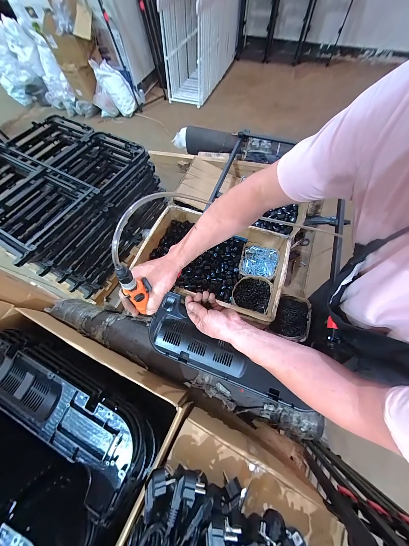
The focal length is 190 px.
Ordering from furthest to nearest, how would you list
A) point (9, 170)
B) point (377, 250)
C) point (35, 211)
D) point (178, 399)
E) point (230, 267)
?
point (9, 170)
point (35, 211)
point (230, 267)
point (178, 399)
point (377, 250)

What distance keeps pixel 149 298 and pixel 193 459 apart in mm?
355

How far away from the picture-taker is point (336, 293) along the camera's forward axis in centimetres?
35.4

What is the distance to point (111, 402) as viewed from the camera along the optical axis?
0.418 meters

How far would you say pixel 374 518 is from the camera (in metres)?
0.377

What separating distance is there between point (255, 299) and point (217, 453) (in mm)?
459

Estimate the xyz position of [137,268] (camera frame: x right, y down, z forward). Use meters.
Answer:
(-0.139, -0.010, 0.401)

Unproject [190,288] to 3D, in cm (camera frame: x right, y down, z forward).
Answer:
(-5.5, 6.1, 76.6)

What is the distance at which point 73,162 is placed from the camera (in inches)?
77.99

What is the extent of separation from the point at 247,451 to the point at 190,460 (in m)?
0.123

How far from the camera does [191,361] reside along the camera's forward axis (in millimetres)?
497

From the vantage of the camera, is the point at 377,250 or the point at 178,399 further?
the point at 178,399

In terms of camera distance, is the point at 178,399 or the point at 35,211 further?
the point at 35,211

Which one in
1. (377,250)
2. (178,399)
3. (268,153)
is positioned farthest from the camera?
(268,153)

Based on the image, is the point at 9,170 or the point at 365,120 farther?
the point at 9,170

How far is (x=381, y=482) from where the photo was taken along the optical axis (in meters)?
0.742

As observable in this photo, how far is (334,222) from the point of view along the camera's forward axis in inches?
27.68

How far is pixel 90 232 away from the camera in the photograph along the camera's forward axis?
129.7 cm

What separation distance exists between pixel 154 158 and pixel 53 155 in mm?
1516

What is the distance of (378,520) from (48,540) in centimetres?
58.8

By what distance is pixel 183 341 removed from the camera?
51.5cm

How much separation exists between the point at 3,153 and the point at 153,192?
1128mm

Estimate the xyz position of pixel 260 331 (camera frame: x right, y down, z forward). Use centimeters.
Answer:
(12.5, 13.1, 43.4)
